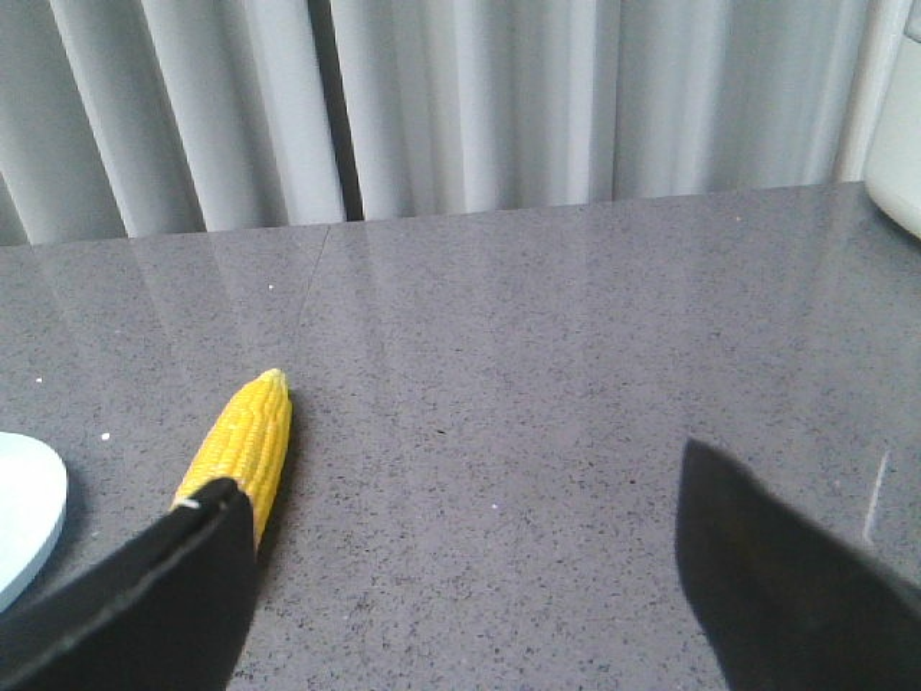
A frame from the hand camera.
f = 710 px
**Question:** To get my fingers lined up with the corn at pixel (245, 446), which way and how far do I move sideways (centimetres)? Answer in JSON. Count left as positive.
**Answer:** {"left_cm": 12.4}

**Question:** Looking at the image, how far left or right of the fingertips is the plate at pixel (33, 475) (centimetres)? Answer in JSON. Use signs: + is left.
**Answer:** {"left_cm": 26.4}

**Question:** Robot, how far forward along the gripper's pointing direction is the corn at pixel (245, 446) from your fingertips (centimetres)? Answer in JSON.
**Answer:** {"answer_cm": 25.4}

